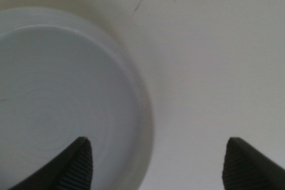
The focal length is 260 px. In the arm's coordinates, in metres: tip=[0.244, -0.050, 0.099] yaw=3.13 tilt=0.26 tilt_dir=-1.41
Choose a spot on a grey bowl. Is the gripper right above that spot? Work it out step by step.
Grey bowl: pixel (41, 103)
Spot straight below the gripper: (156, 117)
Gap right in the picture ≈ -0.092 m
Gap up in the picture ≈ 0.012 m
Picture right, in the arm's axes = (cos(yaw), sin(yaw)) = (cos(3.13), sin(3.13)) = (-1.000, 0.012)
Picture up, in the arm's axes = (-sin(yaw), cos(yaw)) = (-0.012, -1.000)
Move = gap right × picture right + gap up × picture up = -0.092 × (-1.000, 0.012) + 0.012 × (-0.012, -1.000) = (0.092, -0.013) m
Goal = tip + move = (0.244, -0.050) + (0.092, -0.013) = (0.336, -0.063) m
Length of the move = √(0.092² + (-0.013)²) = 0.093 m
Lined up (within 0.02 m)? 0.093 ≥ 0.02, so no
